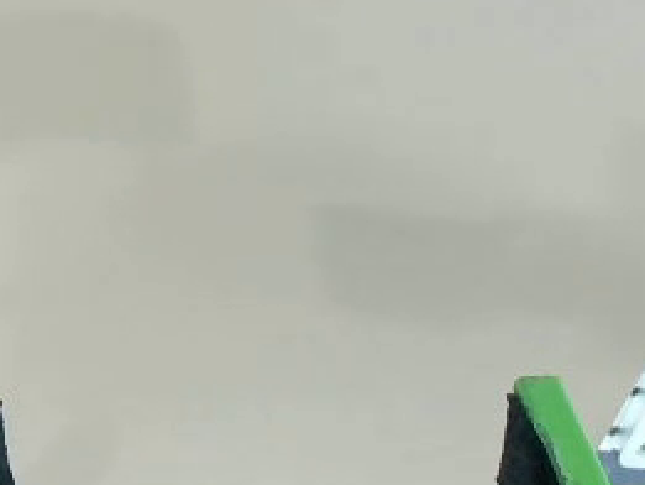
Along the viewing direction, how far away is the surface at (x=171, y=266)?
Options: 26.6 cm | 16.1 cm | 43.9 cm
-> 26.6 cm
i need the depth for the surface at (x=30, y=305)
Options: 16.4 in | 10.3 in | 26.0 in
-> 10.3 in
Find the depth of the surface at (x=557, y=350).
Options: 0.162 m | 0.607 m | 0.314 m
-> 0.314 m
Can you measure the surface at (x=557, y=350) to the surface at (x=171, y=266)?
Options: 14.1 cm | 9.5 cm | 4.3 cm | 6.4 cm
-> 14.1 cm
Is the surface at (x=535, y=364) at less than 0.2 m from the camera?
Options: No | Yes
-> No
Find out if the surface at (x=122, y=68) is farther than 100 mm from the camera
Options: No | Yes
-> Yes
